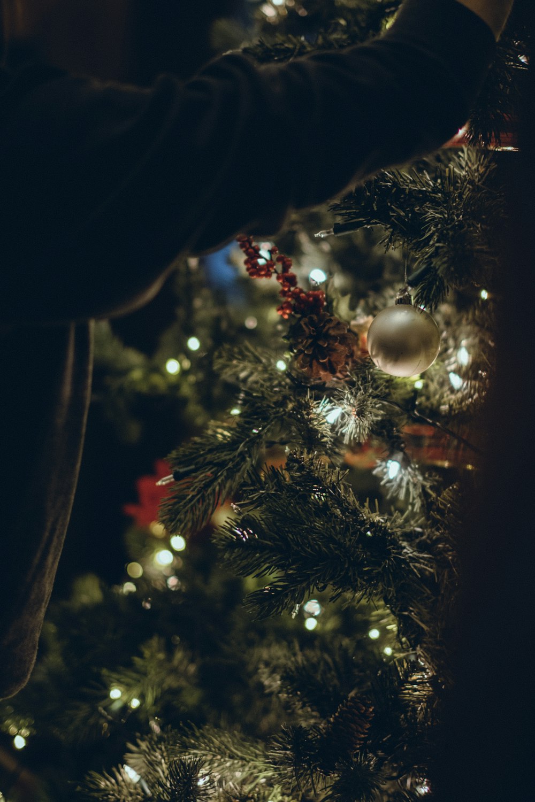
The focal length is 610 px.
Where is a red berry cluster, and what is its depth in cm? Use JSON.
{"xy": [283, 277], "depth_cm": 55.6}
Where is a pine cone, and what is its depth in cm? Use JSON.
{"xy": [346, 730], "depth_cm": 49.9}
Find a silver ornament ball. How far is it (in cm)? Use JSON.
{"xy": [403, 340], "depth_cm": 47.0}
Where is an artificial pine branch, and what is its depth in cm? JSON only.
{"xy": [314, 539], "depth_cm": 47.2}
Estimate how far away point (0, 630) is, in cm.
45.7
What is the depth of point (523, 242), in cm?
43.8
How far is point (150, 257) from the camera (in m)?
0.339
